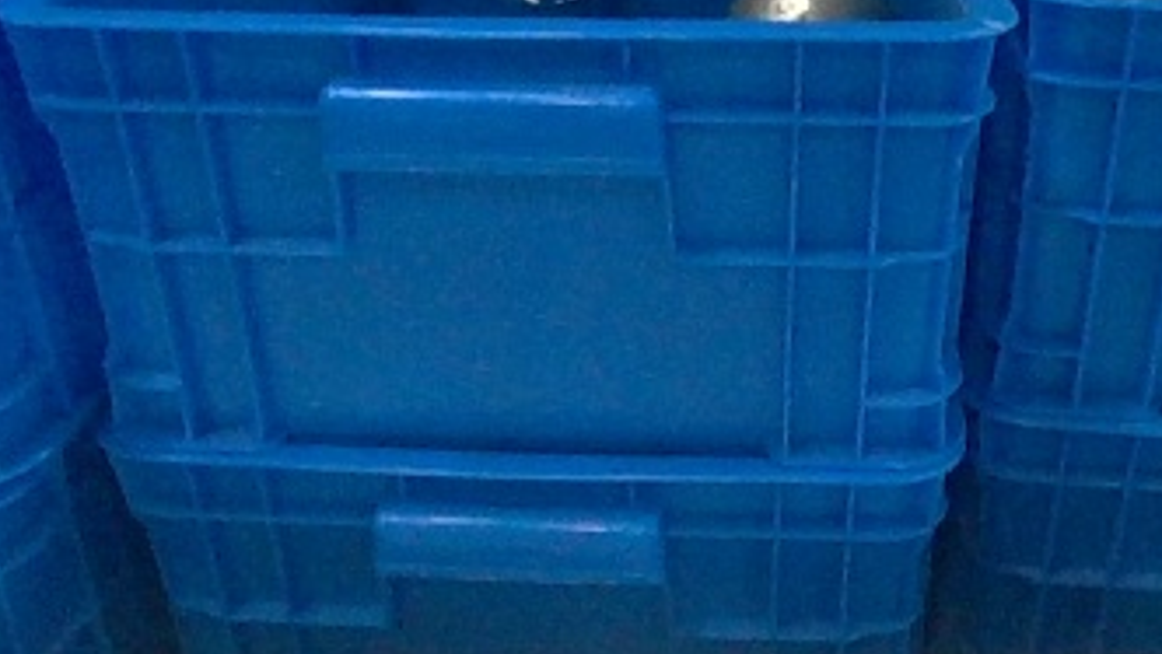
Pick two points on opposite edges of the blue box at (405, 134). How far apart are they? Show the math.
True size ≈ 29.0 cm
Edges: (53, 131), (973, 139)
Size in pixels = √((973 - 53)² + (139 - 131)²) = 920 px
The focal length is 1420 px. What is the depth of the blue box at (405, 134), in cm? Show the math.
Distance = focal length × true size / size in pixels = 1420 × 29.0 / 920 = 44.8 cm
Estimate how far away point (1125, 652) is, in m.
0.592
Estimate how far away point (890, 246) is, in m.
0.464
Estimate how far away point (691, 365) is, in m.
0.487
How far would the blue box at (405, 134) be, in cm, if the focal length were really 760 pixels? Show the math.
Distance = focal length × true size / size in pixels = 760 × 29.0 / 920 = 24.0 cm
